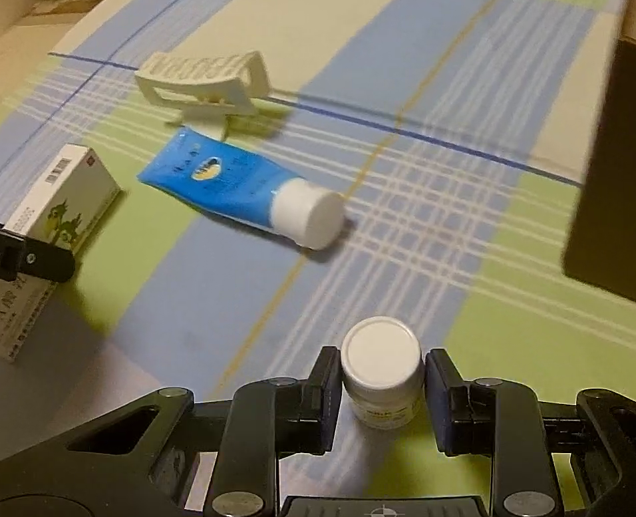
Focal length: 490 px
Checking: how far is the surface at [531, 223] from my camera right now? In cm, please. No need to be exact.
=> 21 centimeters.
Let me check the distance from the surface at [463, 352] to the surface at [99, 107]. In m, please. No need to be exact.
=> 0.33 meters.
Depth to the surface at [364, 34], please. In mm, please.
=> 320 millimeters.
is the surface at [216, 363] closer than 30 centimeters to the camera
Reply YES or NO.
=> YES.
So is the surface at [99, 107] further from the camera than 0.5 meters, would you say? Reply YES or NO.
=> NO.
